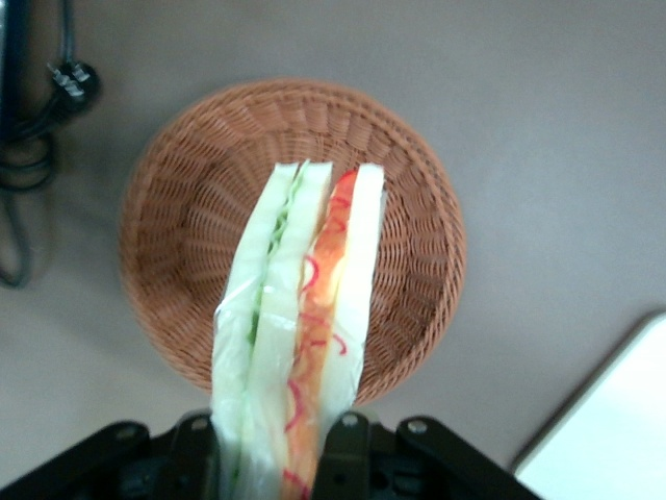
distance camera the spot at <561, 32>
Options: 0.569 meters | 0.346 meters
0.346 meters
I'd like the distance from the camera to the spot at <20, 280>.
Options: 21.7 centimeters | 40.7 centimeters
40.7 centimeters
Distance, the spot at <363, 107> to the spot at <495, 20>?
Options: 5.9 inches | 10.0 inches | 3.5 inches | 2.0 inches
5.9 inches
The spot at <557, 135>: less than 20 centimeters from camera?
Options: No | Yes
No
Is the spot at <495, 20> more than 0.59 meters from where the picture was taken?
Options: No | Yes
No
